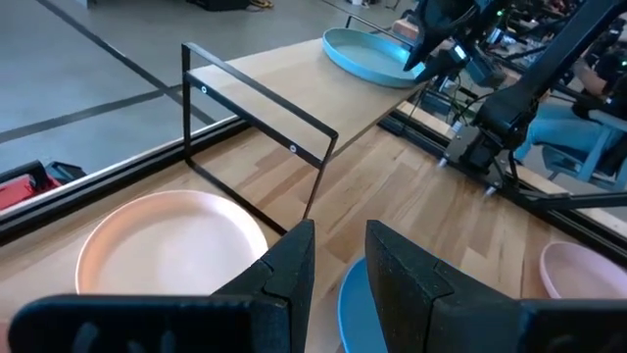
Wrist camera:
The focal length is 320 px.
Q1. Pick the nearer of point column 148, row 262 and point column 526, row 57.
A1. Point column 148, row 262.

Q2. Pick the nearer of point column 110, row 131 and point column 159, row 169.
A2. Point column 159, row 169.

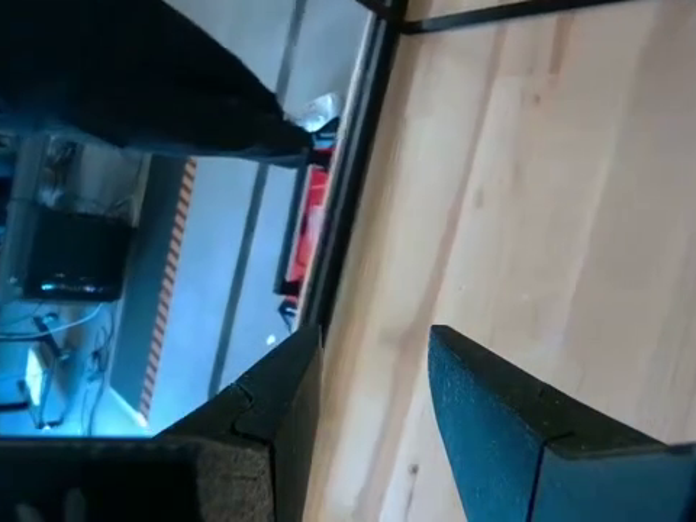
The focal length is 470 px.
Q3. Pick the nearer of point column 196, row 181 and point column 692, row 254.
A3. Point column 692, row 254.

Q4. Pick the nearer of point column 193, row 382 and point column 527, row 302.
A4. Point column 527, row 302.

